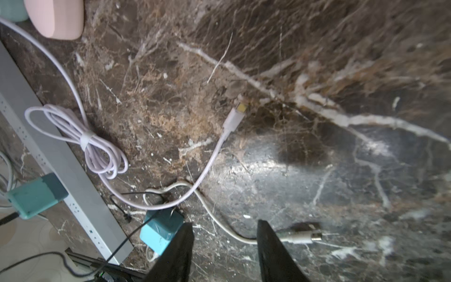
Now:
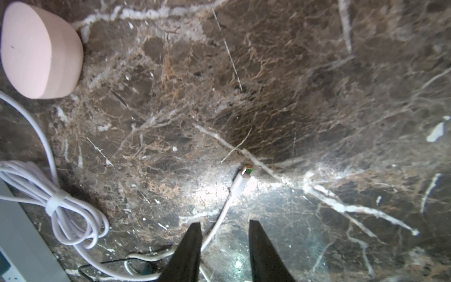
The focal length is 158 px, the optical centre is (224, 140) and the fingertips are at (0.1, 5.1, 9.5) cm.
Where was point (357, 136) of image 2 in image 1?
[362, 11]
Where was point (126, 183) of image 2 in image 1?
[133, 119]
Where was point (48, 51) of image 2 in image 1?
out of view
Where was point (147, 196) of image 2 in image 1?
[151, 130]
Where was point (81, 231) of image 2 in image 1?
[106, 164]
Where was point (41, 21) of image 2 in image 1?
out of view
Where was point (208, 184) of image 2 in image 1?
[199, 111]
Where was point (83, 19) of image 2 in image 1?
out of view
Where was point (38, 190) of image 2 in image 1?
[74, 130]
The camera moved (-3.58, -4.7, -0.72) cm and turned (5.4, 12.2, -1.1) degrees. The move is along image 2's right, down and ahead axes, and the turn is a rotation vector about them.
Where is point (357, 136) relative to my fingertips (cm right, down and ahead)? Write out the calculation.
Same point in image 1: (362, 11)
Lens distortion: small
With the camera's turn undone = (362, 11) rotated by (-5.4, -12.2, 1.1) degrees = (307, 51)
Parallax in y = 51 - 136 = -85 px
Pixels from centre = 51 - 140 = -89 px
Depth = (focal length * move down - pixels from centre * move ahead) / parallax = (158 * (-4.7) - (-89) * (-0.72)) / (-85) = (-742.6 - 64.08) / (-85) = -806.68 / (-85) = 9.5 cm
Right of the camera = (x - centre x) * depth / focal length = (357 - 224) * 9.5 / 158 = 8.0 cm
Down from the camera = (y - centre y) * depth / focal length = (136 - 140) * 9.5 / 158 = -0.2 cm
Offset = (right, down, depth) - fingertips = (8.0, -0.2, 9.5) - (0.1, 5.1, 9.5) = (7.9, -5.3, 0.0) cm
Between the fingers? no
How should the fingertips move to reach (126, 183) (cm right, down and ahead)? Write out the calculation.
Same point in image 1: (133, 119)
Lens distortion: small, but non-square pixels can throw off triangulation
Depth ≈ 15.4 cm
Right of the camera ≈ -9.6 cm
Down from the camera ≈ 3.9 cm
Offset = (right, down, depth) - fingertips = (-9.6, 3.9, 15.4) - (0.1, 5.1, 9.5) = (-9.7, -1.2, 5.9) cm
Between the fingers? no
